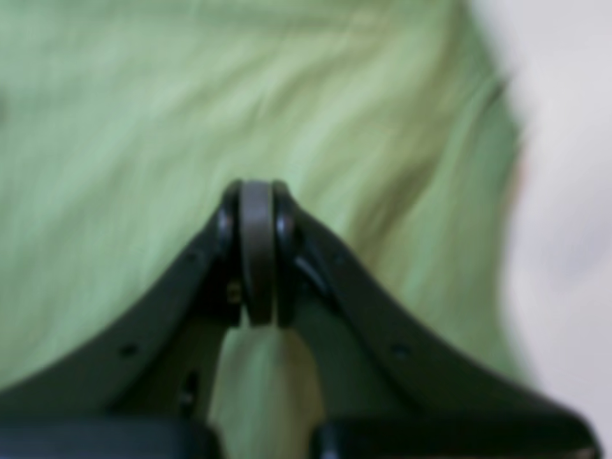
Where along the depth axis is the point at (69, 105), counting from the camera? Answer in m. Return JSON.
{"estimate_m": 0.129}
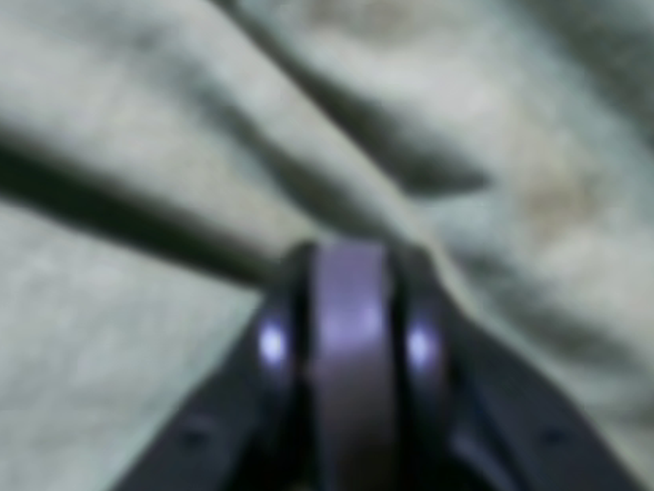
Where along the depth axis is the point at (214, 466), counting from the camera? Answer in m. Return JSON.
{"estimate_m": 0.079}
